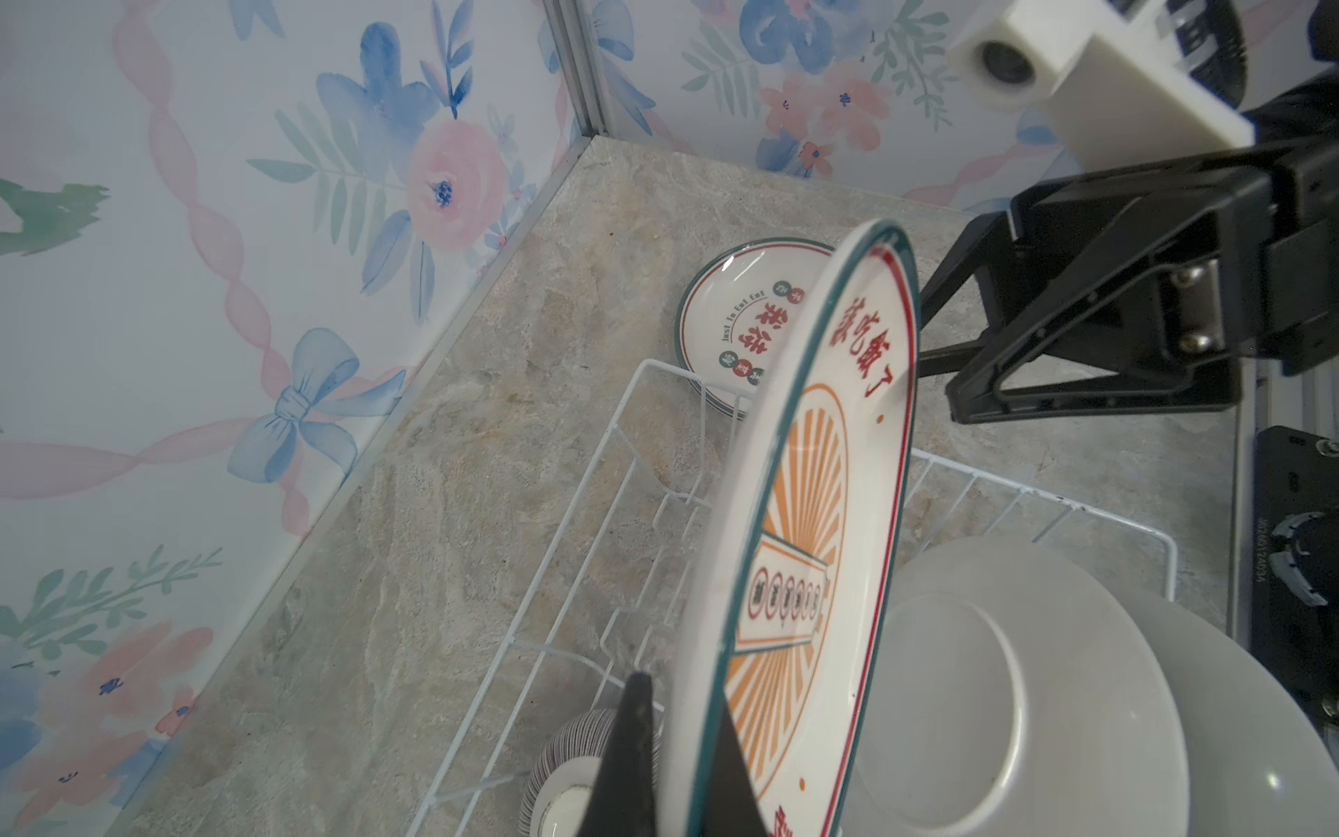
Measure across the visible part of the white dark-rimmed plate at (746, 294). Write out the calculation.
True span ≈ 16.3 cm
Opposite edges: (701, 375), (782, 237)
Span in the image = √((782 - 701)² + (375 - 237)²) = 160 px
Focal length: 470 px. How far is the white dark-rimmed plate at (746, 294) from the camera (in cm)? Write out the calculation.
Distance = focal length × true span / span in the image = 470 × 16.3 / 160 = 47.9 cm
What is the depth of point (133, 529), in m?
0.36
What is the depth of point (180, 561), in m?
0.39
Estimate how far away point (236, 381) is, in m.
0.39
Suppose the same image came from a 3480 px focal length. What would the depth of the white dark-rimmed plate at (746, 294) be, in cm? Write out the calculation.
Distance = focal length × true span / span in the image = 3480 × 16.3 / 160 = 354.5 cm
